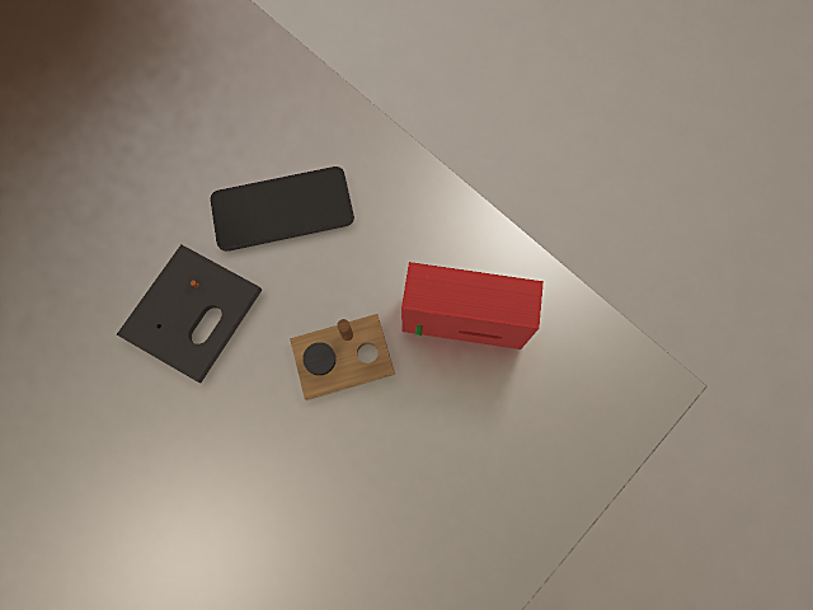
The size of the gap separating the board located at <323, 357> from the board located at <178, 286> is 0.06 m.
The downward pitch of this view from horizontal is 73 degrees.
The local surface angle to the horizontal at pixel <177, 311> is 0 degrees.
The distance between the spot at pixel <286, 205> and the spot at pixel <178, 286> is 0.14 m.
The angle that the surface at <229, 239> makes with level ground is 1 degree.
